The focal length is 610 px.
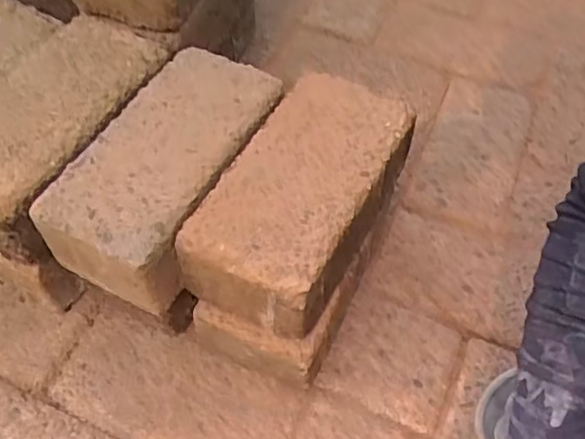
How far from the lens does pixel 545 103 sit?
735 millimetres

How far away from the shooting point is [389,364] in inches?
21.42

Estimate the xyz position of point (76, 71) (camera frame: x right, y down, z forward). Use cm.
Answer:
(-18.2, -12.5, 51.4)

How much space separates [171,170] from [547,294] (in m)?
0.27

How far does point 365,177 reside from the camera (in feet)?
1.49

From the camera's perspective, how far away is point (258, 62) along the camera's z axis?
80.2 centimetres

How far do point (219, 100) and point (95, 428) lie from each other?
0.29 m

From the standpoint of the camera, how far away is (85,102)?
49.5 centimetres

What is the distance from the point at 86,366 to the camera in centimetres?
54.0

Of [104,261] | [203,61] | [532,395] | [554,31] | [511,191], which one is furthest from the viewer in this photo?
[554,31]

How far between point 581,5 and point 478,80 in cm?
24.0

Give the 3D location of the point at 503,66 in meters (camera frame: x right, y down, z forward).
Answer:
(0.261, -0.189, 0.755)

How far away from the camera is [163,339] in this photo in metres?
0.55

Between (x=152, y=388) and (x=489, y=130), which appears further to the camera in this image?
(x=489, y=130)

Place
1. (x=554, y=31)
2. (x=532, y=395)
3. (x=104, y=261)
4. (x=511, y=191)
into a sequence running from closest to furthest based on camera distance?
(x=532, y=395)
(x=104, y=261)
(x=511, y=191)
(x=554, y=31)

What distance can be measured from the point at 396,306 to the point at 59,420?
314mm

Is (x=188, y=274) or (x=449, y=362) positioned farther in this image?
(x=449, y=362)

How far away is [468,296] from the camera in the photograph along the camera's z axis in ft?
1.91

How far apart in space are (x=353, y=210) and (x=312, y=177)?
4.2 cm

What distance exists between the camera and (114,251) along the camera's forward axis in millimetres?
420

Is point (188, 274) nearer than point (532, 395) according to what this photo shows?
No

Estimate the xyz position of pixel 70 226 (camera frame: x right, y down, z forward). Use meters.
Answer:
(-0.158, 0.005, 0.432)

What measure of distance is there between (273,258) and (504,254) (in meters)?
0.30
